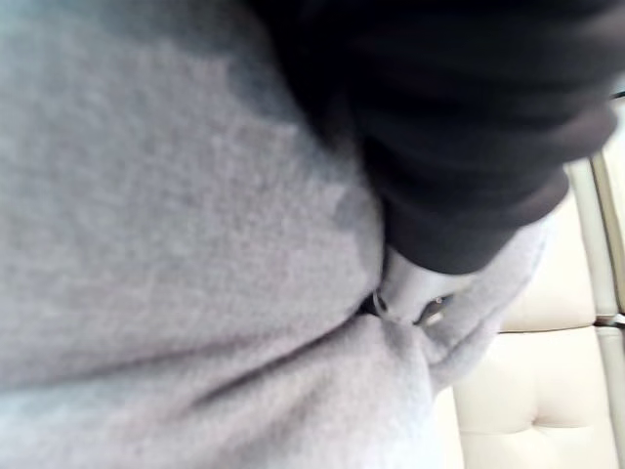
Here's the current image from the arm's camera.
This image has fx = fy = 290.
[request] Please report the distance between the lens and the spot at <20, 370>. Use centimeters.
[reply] Roughly 4.4 centimeters.
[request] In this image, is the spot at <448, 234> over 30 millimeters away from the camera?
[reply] Yes
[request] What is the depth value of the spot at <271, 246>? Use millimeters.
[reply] The spot at <271, 246> sits about 62 millimeters away.
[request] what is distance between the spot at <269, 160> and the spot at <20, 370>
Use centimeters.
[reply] It's about 5.2 centimeters.
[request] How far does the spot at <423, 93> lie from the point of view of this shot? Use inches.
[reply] I'd say 1.9 inches.
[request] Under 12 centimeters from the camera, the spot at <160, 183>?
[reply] Yes
